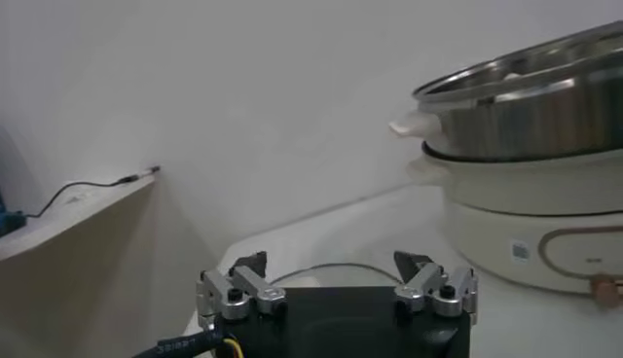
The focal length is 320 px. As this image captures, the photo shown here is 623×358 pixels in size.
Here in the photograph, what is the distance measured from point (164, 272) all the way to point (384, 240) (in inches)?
21.72

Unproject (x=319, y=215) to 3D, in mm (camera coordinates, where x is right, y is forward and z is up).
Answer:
(12, 727, -76)

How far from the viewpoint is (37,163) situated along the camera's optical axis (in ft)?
2.28

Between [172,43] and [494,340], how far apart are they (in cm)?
70.3

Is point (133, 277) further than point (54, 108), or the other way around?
point (133, 277)

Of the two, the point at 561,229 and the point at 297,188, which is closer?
the point at 561,229

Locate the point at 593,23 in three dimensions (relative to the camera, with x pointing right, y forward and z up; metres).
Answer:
(0.555, 0.632, 0.315)

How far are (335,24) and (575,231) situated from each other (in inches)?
20.93

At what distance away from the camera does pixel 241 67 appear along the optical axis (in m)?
0.65

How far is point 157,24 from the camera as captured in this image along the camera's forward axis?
622 millimetres

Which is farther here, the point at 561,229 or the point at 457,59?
the point at 457,59

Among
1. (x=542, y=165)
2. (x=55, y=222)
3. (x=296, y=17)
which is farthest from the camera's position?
(x=296, y=17)

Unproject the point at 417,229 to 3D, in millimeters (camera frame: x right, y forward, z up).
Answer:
(170, 531, -78)

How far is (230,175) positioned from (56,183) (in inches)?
15.30

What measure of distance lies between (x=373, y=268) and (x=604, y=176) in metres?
0.29

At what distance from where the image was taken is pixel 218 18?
24.47 inches

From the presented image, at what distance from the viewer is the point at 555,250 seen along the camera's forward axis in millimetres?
293

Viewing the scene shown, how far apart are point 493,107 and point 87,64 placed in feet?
2.41

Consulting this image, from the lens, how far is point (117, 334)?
0.81m

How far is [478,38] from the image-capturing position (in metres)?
0.64

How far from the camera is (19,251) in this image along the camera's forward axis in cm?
39.4

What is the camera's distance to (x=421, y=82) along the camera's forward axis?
2.171ft

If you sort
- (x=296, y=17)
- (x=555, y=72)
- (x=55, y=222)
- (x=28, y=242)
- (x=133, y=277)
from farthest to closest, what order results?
1. (x=133, y=277)
2. (x=296, y=17)
3. (x=55, y=222)
4. (x=28, y=242)
5. (x=555, y=72)
